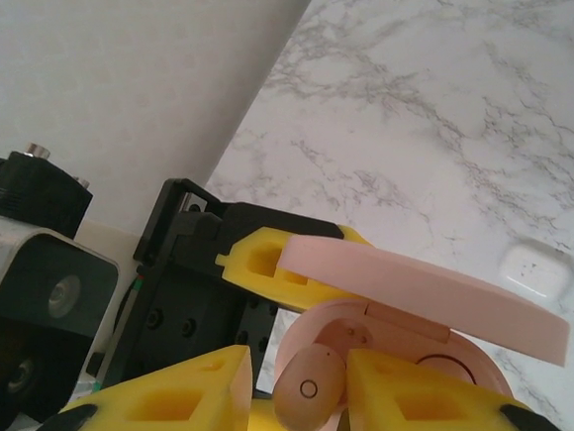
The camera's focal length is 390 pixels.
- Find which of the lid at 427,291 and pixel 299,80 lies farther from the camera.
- Pixel 299,80, by depth.
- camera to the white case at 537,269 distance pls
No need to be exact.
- It's 14 inches away.
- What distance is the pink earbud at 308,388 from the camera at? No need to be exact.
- 3 inches from the camera.
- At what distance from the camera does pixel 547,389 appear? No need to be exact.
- It's roughly 14 inches from the lens.
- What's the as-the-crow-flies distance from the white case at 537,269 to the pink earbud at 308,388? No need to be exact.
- I'd say 14 inches.
